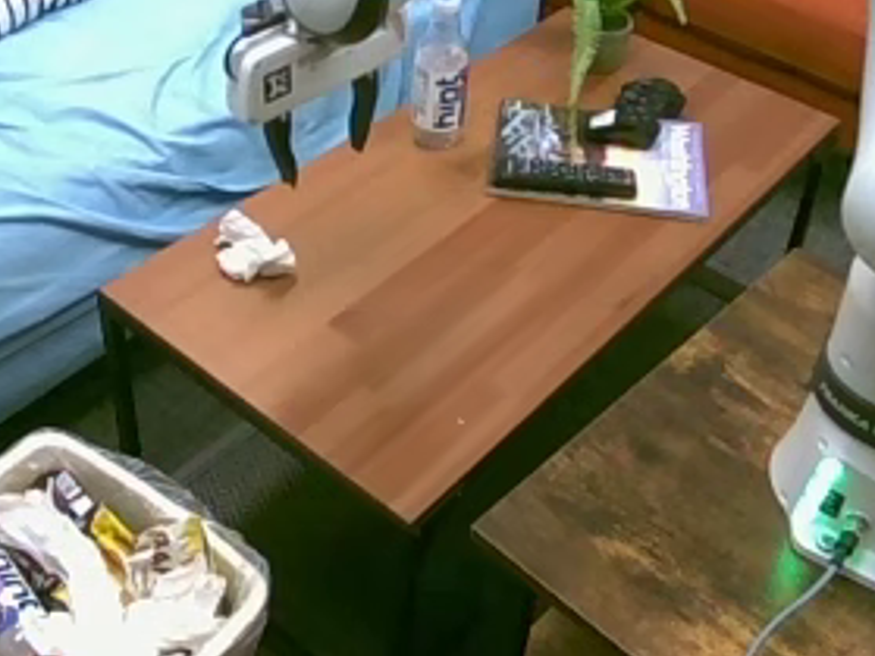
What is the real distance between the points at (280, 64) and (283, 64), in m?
0.004
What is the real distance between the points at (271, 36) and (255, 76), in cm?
4.1
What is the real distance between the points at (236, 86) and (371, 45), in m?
0.150
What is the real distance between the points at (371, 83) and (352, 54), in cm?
5.6
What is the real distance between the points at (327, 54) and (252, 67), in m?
0.090
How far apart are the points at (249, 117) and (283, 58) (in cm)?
6.3
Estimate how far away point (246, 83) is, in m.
1.121
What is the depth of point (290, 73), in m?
1.151
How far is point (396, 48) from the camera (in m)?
1.230
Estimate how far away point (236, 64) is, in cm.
112.0
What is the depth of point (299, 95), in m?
1.170
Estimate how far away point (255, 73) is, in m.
1.120
